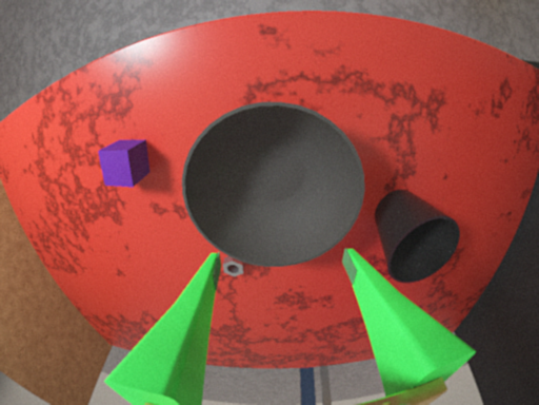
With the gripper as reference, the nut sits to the left.
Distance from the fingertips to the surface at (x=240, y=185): 14 cm.
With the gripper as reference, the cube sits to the left.
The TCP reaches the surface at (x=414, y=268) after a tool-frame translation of 16 cm to the right, 9 cm down and 7 cm forward.
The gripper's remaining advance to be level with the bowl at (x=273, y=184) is 14 cm.
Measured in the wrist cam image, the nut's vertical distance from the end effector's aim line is 14 cm down.
